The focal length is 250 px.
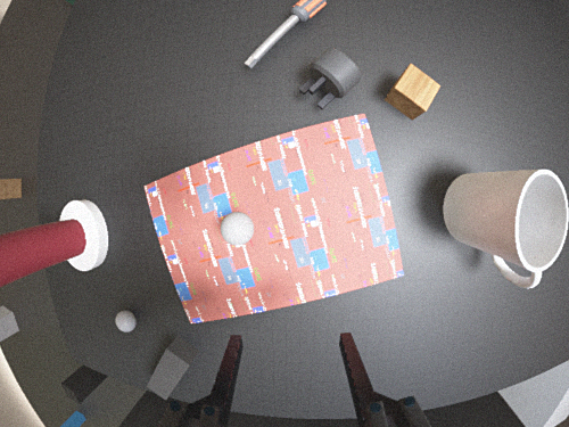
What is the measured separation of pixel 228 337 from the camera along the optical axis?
0.250 meters

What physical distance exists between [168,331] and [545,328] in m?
0.554

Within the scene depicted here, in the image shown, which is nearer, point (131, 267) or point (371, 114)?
point (371, 114)

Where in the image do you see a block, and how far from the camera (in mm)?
[412, 92], 178 mm

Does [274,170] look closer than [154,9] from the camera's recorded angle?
Yes

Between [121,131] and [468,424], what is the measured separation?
0.905 m

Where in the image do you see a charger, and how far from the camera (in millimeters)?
(331,75), 180 millimeters

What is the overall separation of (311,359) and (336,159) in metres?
0.209

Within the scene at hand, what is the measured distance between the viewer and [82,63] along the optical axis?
0.787 ft

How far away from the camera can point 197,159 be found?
235 mm

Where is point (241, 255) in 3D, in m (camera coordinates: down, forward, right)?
(0.036, 0.212, -0.037)

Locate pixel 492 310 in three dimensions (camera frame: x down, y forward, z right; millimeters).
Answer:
(113, 217, 256)

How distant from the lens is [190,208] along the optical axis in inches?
8.37

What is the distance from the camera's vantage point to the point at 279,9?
0.212m

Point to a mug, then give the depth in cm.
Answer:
(495, 219), 13.5 cm

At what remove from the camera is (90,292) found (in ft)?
0.878

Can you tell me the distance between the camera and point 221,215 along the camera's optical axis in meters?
0.210

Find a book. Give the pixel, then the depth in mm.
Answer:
[294, 214], 204 mm

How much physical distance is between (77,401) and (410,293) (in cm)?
172.2

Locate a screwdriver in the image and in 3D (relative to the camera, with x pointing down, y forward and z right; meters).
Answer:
(296, 16), at (-0.197, 0.198, 0.010)

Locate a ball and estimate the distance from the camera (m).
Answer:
[237,228], 0.183 m

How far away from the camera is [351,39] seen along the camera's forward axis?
0.687 feet
